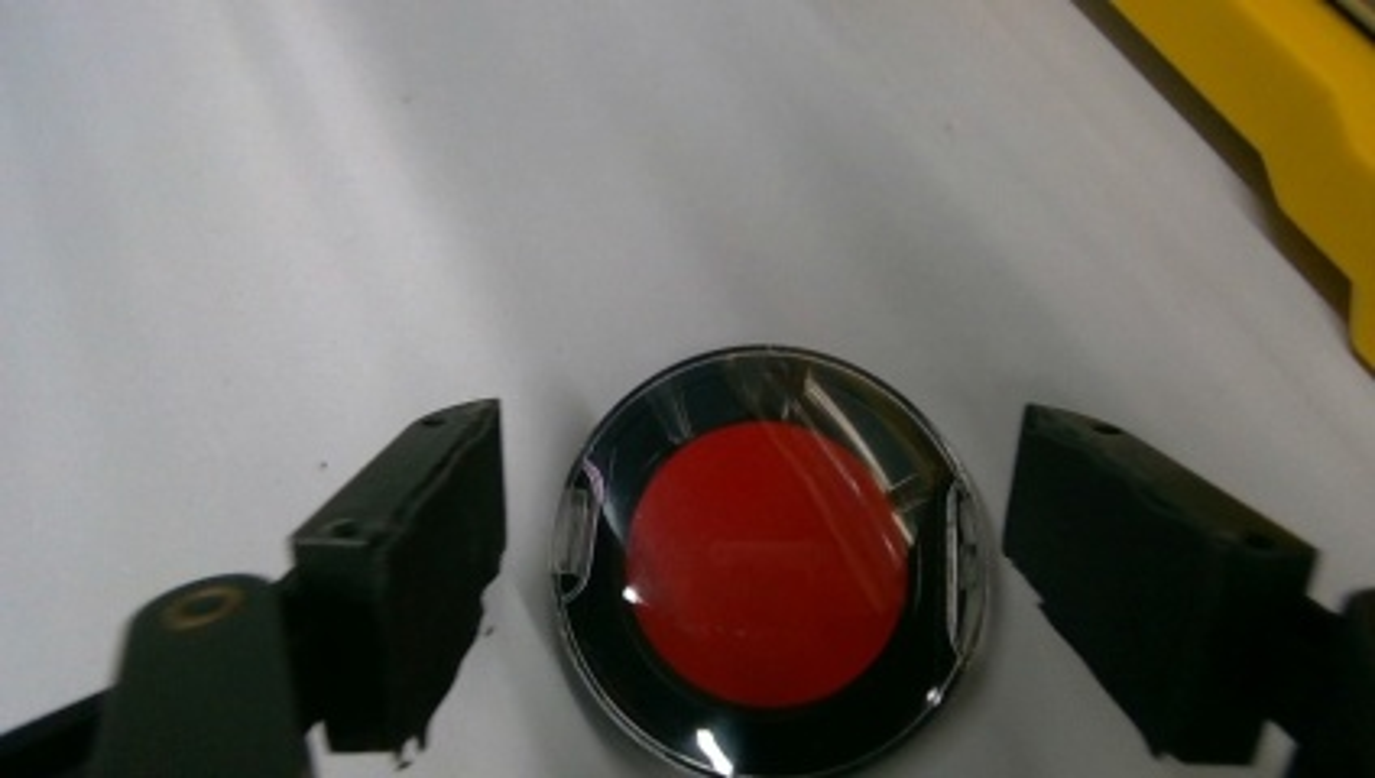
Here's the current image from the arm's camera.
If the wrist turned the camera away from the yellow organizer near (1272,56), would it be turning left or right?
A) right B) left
B)
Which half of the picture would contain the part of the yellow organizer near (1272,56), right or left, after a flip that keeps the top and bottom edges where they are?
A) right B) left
B)
